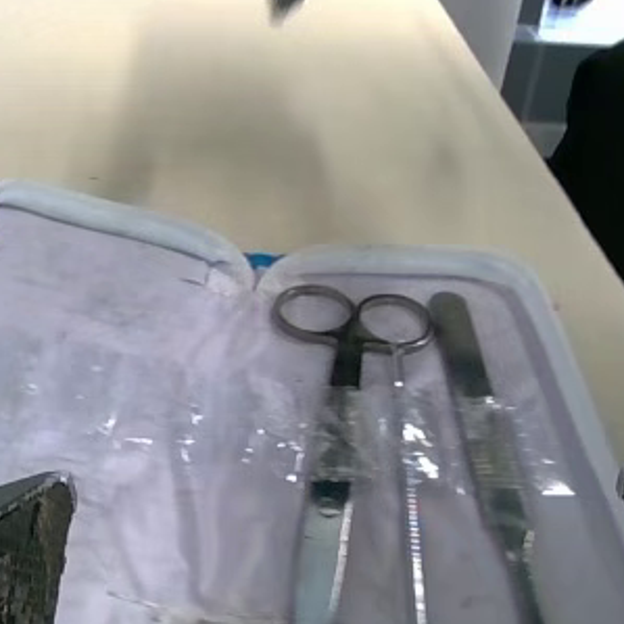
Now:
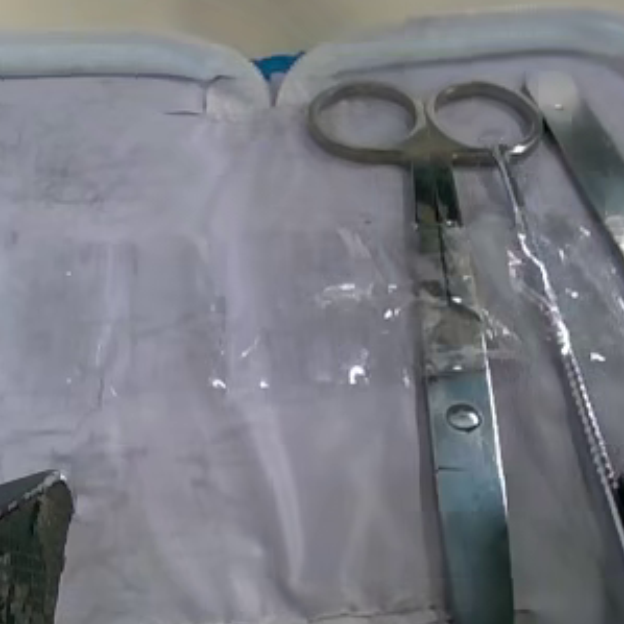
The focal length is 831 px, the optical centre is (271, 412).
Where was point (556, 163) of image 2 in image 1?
[437, 356]
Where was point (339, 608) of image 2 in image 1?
[226, 609]
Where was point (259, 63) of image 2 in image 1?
[250, 257]
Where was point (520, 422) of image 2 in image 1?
[366, 518]
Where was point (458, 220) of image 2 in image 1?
[357, 386]
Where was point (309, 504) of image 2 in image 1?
[223, 542]
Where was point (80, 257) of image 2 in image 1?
[105, 363]
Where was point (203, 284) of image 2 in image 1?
[183, 396]
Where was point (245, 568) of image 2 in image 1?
[175, 572]
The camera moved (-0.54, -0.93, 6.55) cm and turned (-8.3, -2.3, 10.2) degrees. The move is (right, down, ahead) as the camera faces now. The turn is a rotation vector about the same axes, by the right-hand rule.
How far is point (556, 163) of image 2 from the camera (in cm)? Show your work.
Same point in image 1: (437, 356)
Lens distortion: small
With the camera's turn undone = (437, 356) rotated by (8.3, 2.3, -10.2) degrees = (452, 200)
Parallax in x = 452 - 556 = -104 px
Pixels from centre = 452 - 271 = 181 px
Depth = (focal length * move right - pixels from centre * move ahead) / parallax = (831 * (-0.54) - 181 * 6.55) / (-104) = (-448.74 - 1185.55) / (-104) = -1634.29 / (-104) = 15.7 cm
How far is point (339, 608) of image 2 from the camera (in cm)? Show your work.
Same point in image 1: (226, 609)
Lens distortion: small
With the camera's turn undone = (226, 609) rotated by (8.3, 2.3, -10.2) degrees = (284, 488)
Parallax in y = 488 - 608 = -120 px
Pixels from centre = 488 - 412 = 76 px
Depth = (focal length * move down - pixels from centre * move ahead) / parallax = (831 * (-0.93) - 76 * 6.55) / (-120) = (-772.83 - 497.8) / (-120) = -1270.63 / (-120) = 10.6 cm
